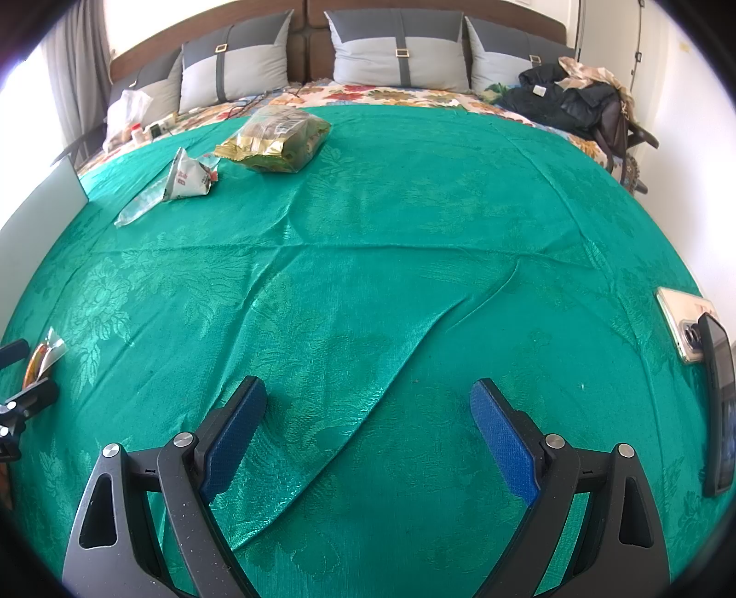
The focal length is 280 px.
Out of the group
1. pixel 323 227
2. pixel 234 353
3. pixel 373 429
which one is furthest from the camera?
pixel 323 227

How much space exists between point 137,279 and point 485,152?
36.1cm

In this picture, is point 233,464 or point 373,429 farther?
point 373,429

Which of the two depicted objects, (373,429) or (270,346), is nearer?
(373,429)

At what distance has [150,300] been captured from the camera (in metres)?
0.147

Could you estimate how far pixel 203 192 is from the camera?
0.703ft

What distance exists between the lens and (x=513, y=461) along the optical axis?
0.068m

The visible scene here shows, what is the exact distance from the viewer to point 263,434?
10.3 cm

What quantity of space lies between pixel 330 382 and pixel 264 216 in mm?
135

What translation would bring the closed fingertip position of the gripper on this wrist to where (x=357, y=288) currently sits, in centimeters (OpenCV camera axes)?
(-0.5, -4.5, 1.9)

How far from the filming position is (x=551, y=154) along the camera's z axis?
29.7cm

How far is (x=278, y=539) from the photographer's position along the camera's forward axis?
0.251 ft

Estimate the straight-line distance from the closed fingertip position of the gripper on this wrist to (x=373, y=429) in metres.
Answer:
0.028

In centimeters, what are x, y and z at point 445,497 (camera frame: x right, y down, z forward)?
(3.1, 7.4, 8.7)

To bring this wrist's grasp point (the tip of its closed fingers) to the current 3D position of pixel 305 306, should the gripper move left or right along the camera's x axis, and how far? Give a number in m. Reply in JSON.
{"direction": "left", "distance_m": 0.031}

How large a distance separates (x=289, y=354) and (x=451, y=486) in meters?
0.090

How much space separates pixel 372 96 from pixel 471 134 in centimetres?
60.6

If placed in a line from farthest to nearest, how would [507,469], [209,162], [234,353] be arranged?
[209,162] → [234,353] → [507,469]

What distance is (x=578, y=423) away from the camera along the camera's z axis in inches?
3.84

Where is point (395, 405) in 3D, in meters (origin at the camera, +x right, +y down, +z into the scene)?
(0.013, 0.041, 0.111)

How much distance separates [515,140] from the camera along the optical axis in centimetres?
31.2

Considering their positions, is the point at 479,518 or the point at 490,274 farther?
the point at 490,274

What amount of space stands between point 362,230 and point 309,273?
0.156 ft

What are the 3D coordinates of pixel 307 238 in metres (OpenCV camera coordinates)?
(-0.036, -0.042, 0.174)

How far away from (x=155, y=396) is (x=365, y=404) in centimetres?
10.6

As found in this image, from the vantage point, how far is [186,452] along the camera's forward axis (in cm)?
6.1

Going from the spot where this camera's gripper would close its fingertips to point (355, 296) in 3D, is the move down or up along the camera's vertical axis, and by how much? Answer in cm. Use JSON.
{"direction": "up", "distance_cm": 4.1}
